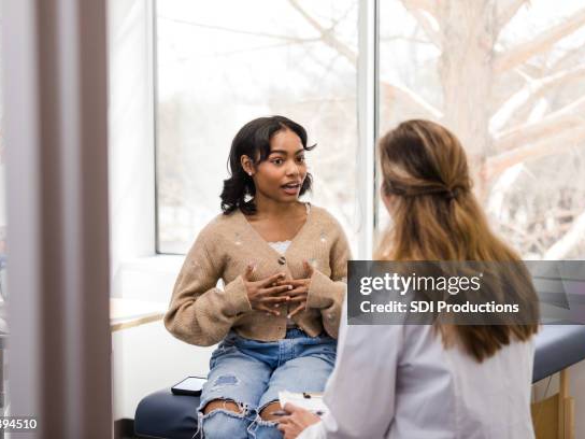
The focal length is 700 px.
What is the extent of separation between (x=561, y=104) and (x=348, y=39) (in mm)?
779

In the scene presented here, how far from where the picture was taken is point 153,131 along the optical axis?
298 centimetres

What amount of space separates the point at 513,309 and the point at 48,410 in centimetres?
60

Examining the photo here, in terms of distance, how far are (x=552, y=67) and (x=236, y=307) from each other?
1409mm

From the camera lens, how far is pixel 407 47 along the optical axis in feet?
8.03

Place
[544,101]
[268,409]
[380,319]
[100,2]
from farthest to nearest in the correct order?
[544,101] > [268,409] > [380,319] > [100,2]

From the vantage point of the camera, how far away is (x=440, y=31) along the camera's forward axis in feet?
7.90

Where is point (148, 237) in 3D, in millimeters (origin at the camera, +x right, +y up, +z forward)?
(-615, -76, 2988)

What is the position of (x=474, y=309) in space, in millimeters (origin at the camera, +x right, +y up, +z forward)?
(233, -115, 894)

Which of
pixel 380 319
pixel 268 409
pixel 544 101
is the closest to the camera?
pixel 380 319

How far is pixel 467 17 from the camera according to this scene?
2.36 m

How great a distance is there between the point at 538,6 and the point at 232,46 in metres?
1.16

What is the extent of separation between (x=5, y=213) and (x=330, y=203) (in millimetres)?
2060

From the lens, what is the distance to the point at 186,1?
9.46 ft

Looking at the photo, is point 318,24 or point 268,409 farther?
point 318,24

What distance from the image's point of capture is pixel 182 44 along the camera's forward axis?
114 inches

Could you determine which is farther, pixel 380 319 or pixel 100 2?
pixel 380 319

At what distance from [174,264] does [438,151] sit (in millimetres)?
1997

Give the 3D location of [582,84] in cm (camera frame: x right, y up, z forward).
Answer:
(91, 42, 220)

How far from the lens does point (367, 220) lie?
2.49m

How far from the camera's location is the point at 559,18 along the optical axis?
2.23m

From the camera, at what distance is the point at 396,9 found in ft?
8.06

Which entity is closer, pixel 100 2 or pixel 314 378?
pixel 100 2
